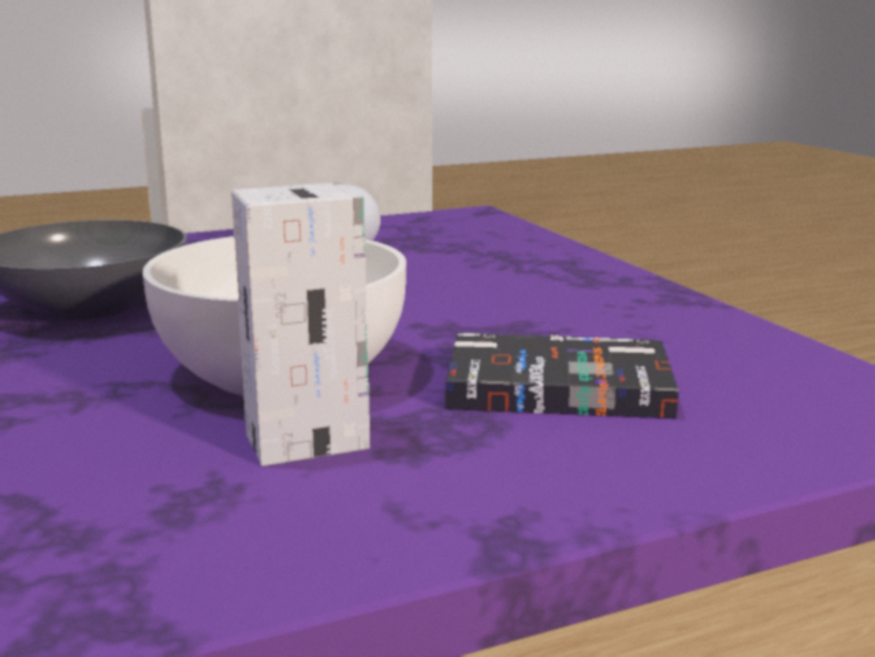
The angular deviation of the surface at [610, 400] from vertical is 0°.
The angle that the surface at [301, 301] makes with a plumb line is 0°.
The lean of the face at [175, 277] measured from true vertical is 5°.
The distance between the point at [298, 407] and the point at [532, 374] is 118 mm.
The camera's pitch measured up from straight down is 71°.
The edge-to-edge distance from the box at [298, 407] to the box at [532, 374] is 46 mm.
